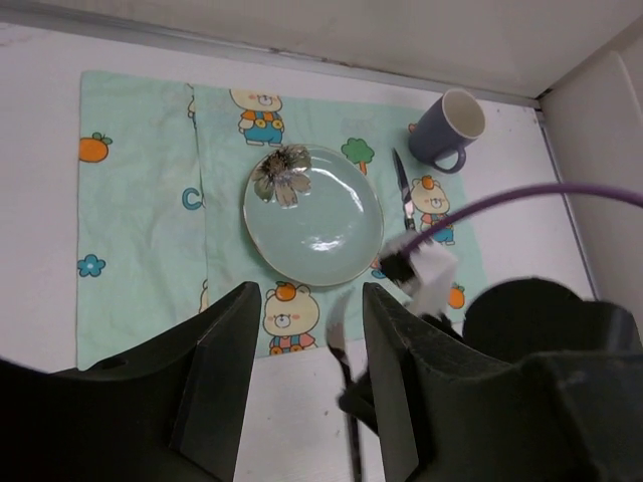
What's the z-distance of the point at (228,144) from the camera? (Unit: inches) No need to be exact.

20in

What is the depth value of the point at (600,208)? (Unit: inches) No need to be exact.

30in

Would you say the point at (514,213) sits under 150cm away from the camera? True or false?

true

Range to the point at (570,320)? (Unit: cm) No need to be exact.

17cm

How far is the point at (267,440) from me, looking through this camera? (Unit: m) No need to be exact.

0.43m

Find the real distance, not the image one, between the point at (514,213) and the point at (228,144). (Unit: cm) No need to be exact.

51cm

